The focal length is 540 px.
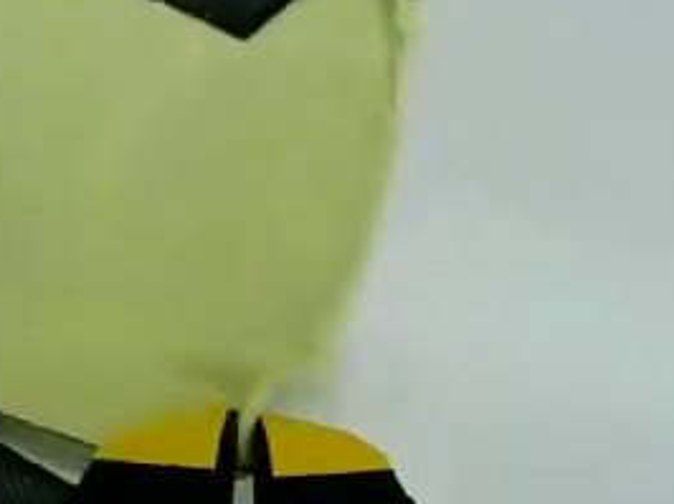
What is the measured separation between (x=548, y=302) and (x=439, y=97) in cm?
9.2

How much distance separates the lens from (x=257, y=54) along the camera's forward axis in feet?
0.700

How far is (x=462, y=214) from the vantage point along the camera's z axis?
0.192 metres

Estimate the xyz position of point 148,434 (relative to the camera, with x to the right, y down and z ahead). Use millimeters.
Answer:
(-35, 36, 95)

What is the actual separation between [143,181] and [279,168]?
0.052 meters

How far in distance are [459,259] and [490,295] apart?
1.7 cm

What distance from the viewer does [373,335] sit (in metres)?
0.175

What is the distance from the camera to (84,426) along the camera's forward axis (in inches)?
6.00

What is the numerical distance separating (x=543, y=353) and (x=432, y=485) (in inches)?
2.26

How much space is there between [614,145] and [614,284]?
62 millimetres

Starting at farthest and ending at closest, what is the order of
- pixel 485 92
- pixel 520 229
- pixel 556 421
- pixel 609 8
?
1. pixel 609 8
2. pixel 485 92
3. pixel 520 229
4. pixel 556 421

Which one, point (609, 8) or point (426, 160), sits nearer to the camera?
point (426, 160)

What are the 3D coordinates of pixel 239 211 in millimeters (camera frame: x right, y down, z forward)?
(-34, -14, 187)

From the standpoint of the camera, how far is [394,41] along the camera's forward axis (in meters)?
0.219

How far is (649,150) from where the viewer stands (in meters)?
0.207

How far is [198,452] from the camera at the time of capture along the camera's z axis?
9.1cm

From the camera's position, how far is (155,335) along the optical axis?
6.58 inches

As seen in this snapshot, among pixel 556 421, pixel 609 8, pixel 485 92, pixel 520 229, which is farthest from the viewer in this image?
pixel 609 8

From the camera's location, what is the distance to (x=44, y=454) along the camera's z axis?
15.2cm

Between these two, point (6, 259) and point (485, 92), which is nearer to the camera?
point (6, 259)

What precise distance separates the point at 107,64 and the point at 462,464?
8.37 inches

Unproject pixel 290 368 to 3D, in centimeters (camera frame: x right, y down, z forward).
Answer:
(-1.4, 3.7, 16.8)

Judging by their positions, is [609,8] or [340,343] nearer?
[340,343]
